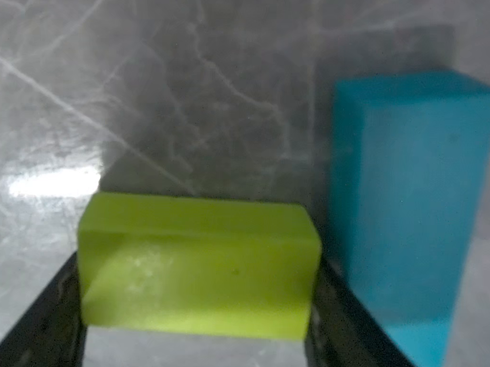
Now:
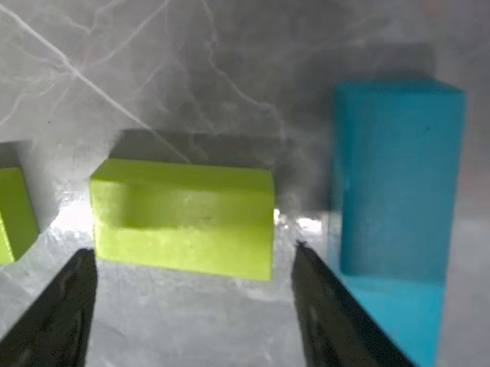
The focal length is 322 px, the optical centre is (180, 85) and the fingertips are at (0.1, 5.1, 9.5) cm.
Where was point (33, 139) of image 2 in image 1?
out of view
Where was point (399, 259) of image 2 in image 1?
[409, 290]
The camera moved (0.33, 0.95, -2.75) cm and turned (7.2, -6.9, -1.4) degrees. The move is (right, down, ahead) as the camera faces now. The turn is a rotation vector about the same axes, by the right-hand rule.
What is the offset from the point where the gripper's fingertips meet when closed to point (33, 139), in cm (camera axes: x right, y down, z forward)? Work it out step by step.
Match in image 1: out of view, so can't triangulate
Depth by eye ≈ 12.4 cm
Right of the camera = (x - centre x) · depth / focal length = (33 - 180) · 12.4 / 322 = -5.7 cm
Down from the camera = (y - centre y) · depth / focal length = (139 - 85) · 12.4 / 322 = 2.1 cm
Offset = (right, down, depth) - fingertips = (-5.7, 2.1, 12.4) - (0.1, 5.1, 9.5) = (-5.8, -3.0, 2.9) cm
If I closed now, would that point be between the fingertips? no
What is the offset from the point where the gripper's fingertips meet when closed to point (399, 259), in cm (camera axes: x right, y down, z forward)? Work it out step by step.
Match in image 1: (409, 290)
Lens distortion: small
Without the rotation = (409, 290) rotated by (-7.2, 6.9, 1.4) degrees = (496, 387)
Disparity in y = 387 - 259 = 128 px
Pixels from centre = 387 - 85 = 302 px
Depth = (focal length · move down - pixels from centre · move ahead) / disparity = (322 · 0.95 - 302 · (-2.75)) / 128 = (305.9 - (-830.5)) / 128 = 1136.4 / 128 = 8.9 cm
Right of the camera ≈ 6.1 cm
Down from the camera ≈ 4.5 cm
Offset = (right, down, depth) - fingertips = (6.1, 4.5, 8.9) - (0.1, 5.1, 9.5) = (6.0, -0.6, -0.6) cm
If I closed now, would that point be between the fingertips? no
